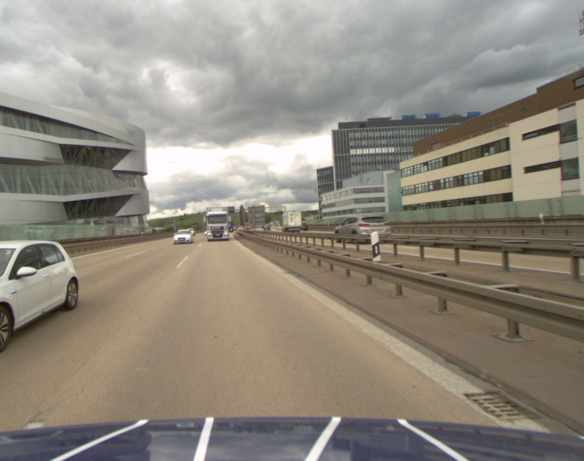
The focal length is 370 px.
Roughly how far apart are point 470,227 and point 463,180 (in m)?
48.1

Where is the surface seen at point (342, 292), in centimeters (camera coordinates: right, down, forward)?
(92, 131, 835)

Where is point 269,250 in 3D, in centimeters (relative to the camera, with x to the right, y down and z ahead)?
(-146, 108, 2023)

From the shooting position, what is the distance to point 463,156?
250 ft

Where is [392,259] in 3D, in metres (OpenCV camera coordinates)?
(2.64, 0.83, 11.65)

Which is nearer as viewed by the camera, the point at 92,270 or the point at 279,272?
the point at 279,272

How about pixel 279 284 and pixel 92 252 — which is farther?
pixel 92 252

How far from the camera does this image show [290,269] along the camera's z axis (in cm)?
1265

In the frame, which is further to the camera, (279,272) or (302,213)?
(302,213)

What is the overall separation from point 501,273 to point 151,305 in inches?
279

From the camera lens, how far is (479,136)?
71.7m

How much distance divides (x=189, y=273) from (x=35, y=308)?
26.1ft

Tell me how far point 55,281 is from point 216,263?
9.22 meters

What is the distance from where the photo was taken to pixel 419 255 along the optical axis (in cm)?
1343

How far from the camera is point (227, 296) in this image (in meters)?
8.83

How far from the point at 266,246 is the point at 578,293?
1800cm

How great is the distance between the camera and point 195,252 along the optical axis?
23.8 meters

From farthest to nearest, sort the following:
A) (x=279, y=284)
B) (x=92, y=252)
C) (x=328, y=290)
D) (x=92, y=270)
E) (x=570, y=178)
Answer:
(x=570, y=178) → (x=92, y=252) → (x=92, y=270) → (x=279, y=284) → (x=328, y=290)

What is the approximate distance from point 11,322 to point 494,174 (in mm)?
74635

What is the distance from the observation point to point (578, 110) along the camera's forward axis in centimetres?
4721

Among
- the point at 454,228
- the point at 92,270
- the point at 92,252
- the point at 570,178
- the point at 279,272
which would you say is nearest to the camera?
the point at 279,272

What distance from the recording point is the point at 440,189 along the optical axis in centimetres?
8239

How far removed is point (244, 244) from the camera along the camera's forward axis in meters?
28.0
